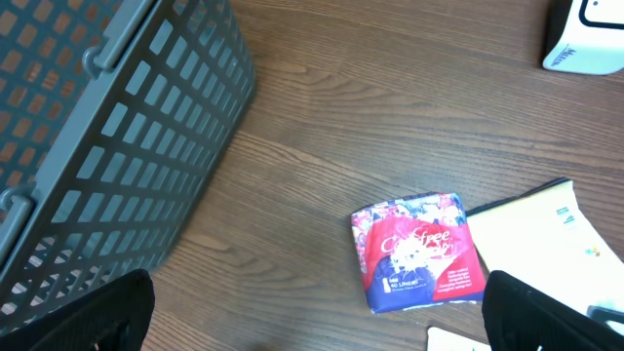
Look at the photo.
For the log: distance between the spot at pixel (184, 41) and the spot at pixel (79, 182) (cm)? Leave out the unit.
14.0
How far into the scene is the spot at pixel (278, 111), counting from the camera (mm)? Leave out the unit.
469
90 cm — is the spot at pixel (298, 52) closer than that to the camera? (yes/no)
yes
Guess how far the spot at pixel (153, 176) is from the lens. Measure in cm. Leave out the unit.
31.3
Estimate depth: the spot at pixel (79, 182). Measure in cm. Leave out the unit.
23.3
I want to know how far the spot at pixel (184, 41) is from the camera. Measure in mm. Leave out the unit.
267
